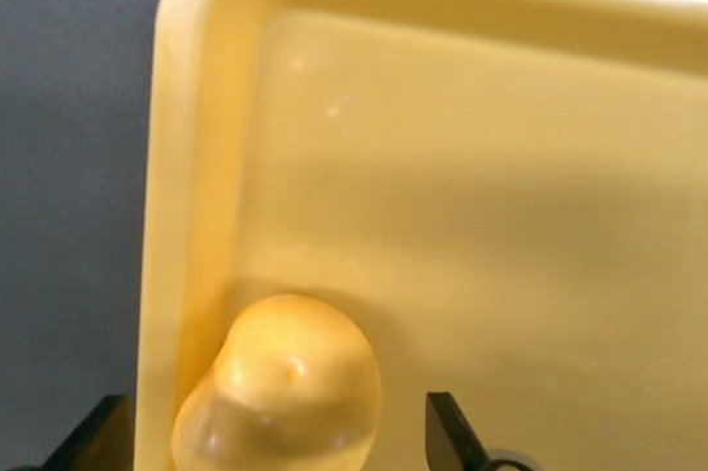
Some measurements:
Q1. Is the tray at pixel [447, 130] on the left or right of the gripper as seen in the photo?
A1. right

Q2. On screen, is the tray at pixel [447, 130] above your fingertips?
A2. yes

